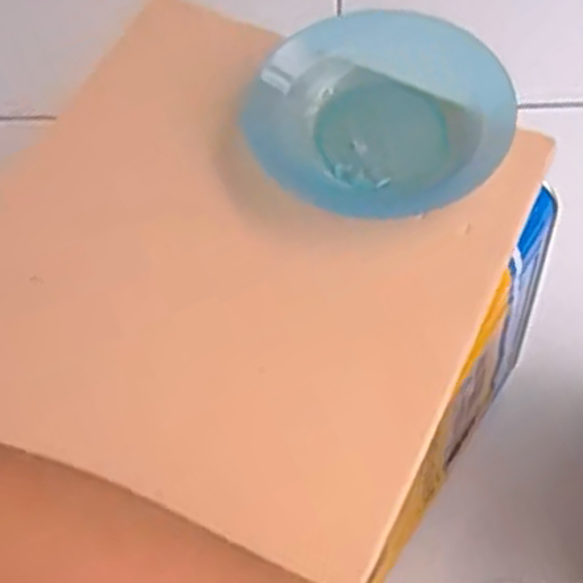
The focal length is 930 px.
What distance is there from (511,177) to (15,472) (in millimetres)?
267

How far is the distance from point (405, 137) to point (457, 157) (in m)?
0.031

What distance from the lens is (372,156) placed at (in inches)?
18.09

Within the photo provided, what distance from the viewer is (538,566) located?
1.959ft

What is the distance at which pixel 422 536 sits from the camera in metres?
0.601

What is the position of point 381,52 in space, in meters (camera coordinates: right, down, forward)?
(0.047, -0.125, 0.472)

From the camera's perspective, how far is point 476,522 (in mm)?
608

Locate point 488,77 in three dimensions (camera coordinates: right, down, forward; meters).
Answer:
(0.100, -0.109, 0.457)

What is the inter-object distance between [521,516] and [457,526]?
0.145 feet

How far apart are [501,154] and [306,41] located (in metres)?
0.121

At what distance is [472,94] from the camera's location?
463mm

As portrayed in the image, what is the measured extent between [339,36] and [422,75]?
0.157 ft

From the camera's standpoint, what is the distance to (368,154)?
460 millimetres

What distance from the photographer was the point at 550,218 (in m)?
0.477

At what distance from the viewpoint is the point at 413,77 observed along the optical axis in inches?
18.58

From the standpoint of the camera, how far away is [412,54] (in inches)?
18.45

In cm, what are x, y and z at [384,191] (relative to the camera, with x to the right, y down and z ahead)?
(4.5, -4.8, 44.5)
